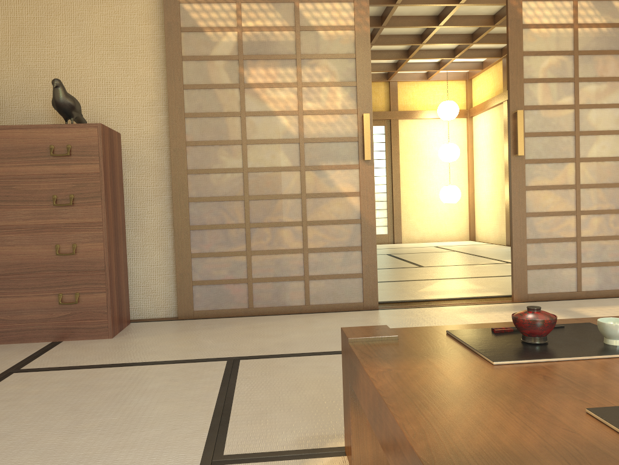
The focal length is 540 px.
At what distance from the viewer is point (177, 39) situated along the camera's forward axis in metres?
3.41

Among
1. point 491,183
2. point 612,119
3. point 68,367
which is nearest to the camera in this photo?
point 68,367

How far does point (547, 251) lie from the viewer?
3.67 m

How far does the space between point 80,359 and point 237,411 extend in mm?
1123

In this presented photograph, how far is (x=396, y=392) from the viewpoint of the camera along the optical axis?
0.98m

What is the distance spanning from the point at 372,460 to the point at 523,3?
331cm

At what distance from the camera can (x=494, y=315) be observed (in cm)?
324

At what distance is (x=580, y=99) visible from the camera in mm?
3647

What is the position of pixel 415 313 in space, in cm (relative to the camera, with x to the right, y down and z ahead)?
(67, 51, 338)

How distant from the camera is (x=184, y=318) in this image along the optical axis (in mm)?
3476

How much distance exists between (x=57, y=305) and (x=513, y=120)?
306cm

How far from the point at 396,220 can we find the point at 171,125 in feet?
22.0

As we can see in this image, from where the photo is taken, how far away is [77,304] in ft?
9.72

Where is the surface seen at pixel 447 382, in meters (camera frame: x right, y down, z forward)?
(0.26, 0.29, 1.03)

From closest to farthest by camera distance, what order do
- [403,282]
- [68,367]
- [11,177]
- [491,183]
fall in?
1. [68,367]
2. [11,177]
3. [403,282]
4. [491,183]

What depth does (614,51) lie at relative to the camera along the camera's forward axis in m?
3.65

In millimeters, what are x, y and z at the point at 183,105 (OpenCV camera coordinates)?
(-807, -814, 3431)

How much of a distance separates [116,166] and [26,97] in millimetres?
859

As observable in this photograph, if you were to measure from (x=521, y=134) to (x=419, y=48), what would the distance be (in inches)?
177

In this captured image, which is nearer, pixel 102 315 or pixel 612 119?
pixel 102 315

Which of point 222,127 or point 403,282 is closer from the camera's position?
point 222,127

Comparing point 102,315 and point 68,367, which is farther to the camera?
point 102,315

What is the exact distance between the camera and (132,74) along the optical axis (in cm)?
350
